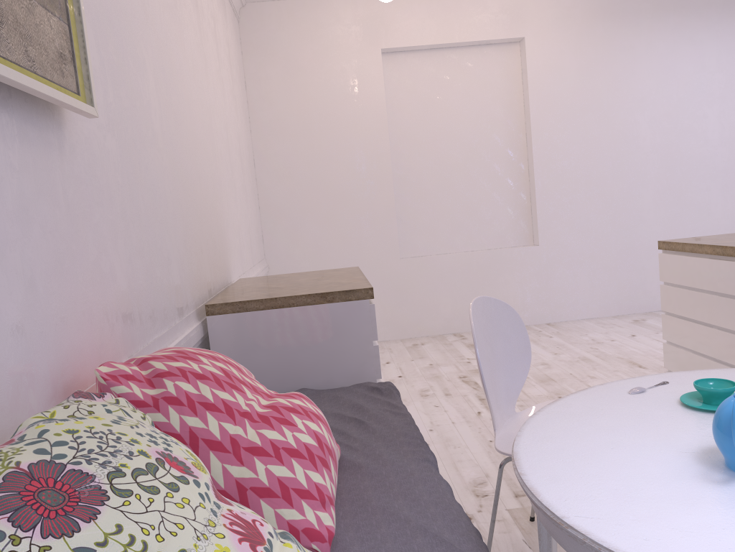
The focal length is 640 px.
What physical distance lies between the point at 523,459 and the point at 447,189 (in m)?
4.54

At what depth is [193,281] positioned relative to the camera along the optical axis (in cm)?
249

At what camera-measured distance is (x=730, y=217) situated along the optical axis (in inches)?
224

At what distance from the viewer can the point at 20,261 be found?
3.63 feet

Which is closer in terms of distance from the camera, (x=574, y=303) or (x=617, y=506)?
(x=617, y=506)

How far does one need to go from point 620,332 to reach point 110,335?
4398 mm

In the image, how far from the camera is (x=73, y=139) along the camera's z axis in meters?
1.41

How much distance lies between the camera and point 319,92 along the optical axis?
533 centimetres

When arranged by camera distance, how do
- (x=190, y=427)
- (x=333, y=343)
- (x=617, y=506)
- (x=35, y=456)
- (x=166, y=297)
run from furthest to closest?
(x=333, y=343), (x=166, y=297), (x=190, y=427), (x=617, y=506), (x=35, y=456)

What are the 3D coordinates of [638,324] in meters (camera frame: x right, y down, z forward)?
(2.24, 0.40, 5.26)

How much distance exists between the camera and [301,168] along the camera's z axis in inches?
212

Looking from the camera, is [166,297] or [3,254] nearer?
[3,254]

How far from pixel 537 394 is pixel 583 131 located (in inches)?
111

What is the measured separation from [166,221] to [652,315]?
4.67 m

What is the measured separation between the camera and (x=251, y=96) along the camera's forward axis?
17.4 ft

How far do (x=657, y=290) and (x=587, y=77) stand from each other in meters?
1.98

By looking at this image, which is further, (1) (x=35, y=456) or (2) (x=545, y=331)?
(2) (x=545, y=331)

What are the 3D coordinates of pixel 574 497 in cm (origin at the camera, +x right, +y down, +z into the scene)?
(35, 37, 107)

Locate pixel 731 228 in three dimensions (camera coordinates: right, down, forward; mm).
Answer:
(3254, -421, 5697)

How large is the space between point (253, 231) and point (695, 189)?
12.8 ft

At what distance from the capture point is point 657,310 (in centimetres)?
572

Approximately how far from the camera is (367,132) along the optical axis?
540 centimetres

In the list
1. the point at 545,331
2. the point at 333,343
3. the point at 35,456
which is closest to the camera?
the point at 35,456
